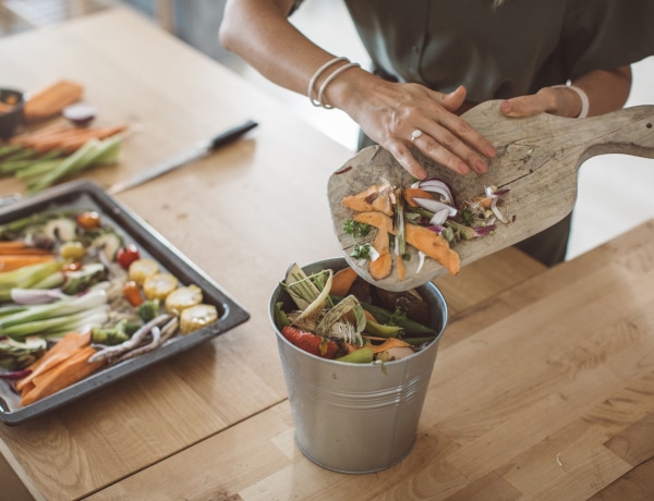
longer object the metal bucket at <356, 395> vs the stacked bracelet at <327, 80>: The metal bucket
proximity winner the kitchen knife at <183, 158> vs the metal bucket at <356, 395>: The metal bucket
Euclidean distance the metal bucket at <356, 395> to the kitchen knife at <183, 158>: 0.73 m
